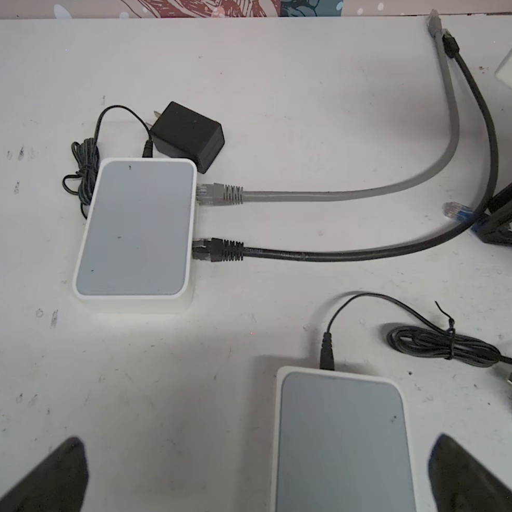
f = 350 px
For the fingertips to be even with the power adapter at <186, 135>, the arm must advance 225 mm.
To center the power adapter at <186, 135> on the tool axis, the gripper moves 51 mm to the left and 39 mm up.
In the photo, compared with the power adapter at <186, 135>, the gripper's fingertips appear lower.
